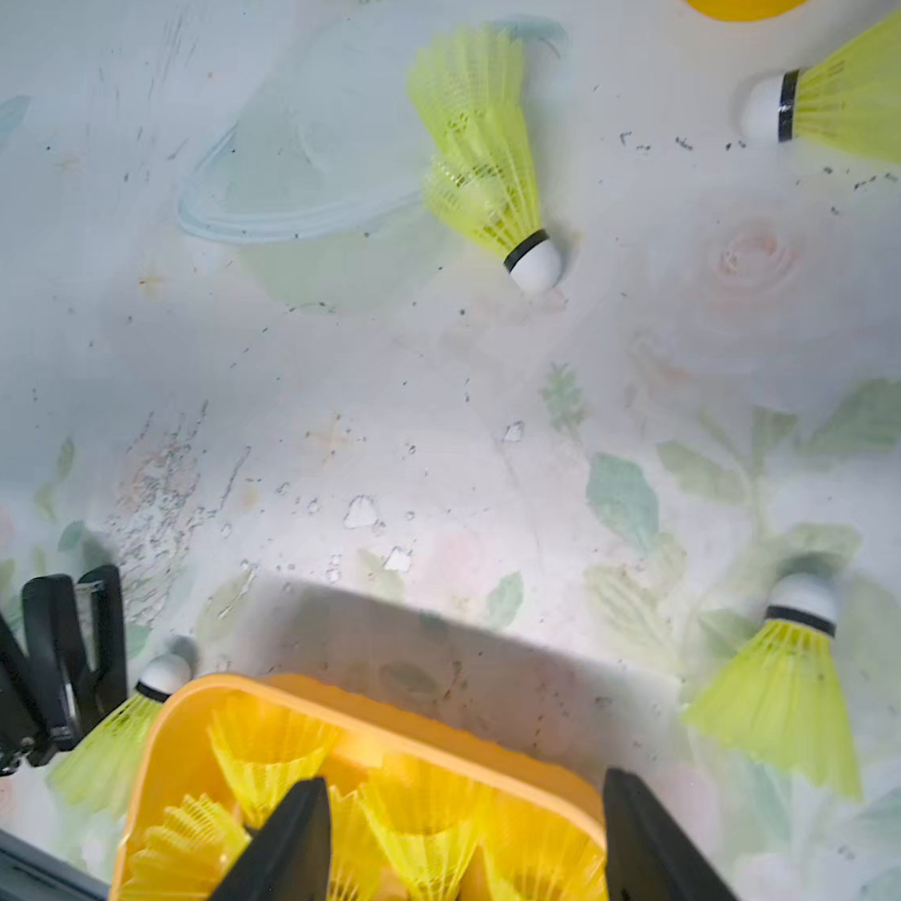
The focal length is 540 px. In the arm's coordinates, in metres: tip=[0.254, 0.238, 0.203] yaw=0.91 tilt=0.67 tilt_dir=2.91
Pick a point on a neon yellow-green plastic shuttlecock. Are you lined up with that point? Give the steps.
Neon yellow-green plastic shuttlecock: pixel (772, 708)
Spot straight below the gripper: (568, 650)
Gap right in the image ≈ 0.085 m
Gap up in the image ≈ -0.014 m
Image right, in the arm's axes = (cos(yaw), sin(yaw)) = (cos(0.91), sin(0.91)) = (0.614, 0.790)
Image up, in the arm's axes = (-sin(yaw), cos(yaw)) = (-0.790, 0.614)
Move = gap right × image right + gap up × image up = 0.085 × (0.614, 0.790) + (-0.014) × (-0.790, 0.614) = (0.063, 0.059) m
Goal = tip + move = (0.254, 0.238) + (0.063, 0.059) = (0.317, 0.297) m
Length of the move = √(0.063² + 0.059²) = 0.086 m
Lined up (within 0.02 m)? 0.086 ≥ 0.02, so no
